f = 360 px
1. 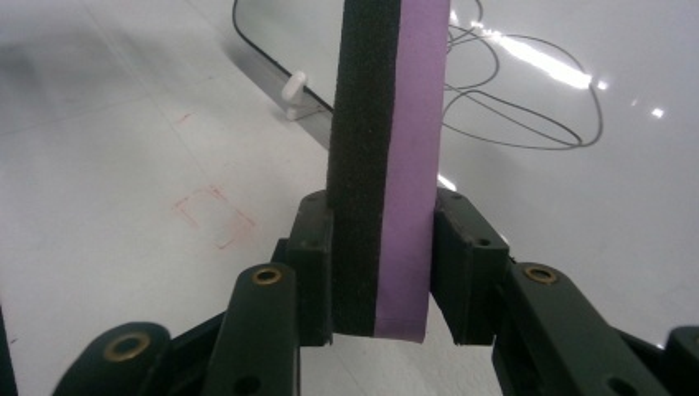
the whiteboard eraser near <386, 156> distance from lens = 9 cm
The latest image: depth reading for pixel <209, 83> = 29 cm
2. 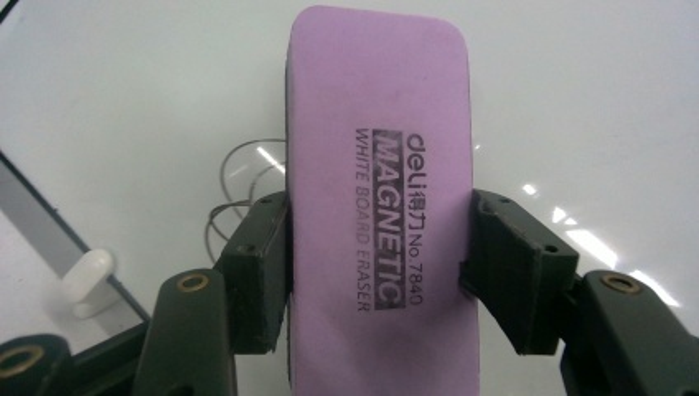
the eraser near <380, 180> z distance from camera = 9 cm
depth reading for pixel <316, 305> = 9 cm
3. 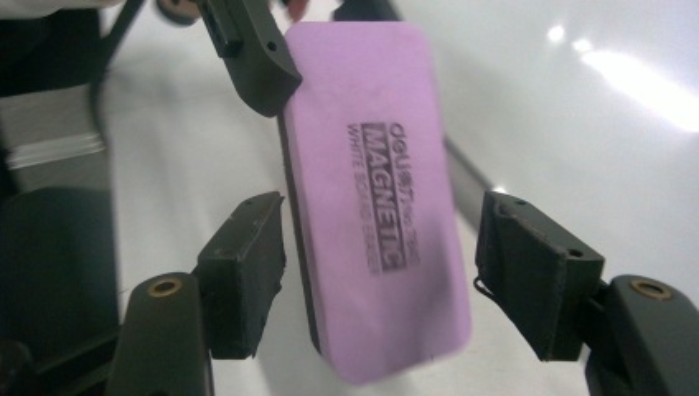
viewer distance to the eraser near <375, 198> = 10 cm
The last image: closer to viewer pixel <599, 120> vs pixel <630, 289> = pixel <630, 289>
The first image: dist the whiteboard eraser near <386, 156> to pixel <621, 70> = 14 cm
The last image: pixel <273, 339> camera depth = 16 cm
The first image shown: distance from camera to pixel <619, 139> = 15 cm
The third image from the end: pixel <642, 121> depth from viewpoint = 15 cm
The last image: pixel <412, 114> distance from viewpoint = 10 cm
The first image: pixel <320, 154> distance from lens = 25 cm
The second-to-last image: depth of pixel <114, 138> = 15 cm
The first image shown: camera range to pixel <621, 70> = 16 cm
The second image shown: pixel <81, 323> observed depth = 15 cm
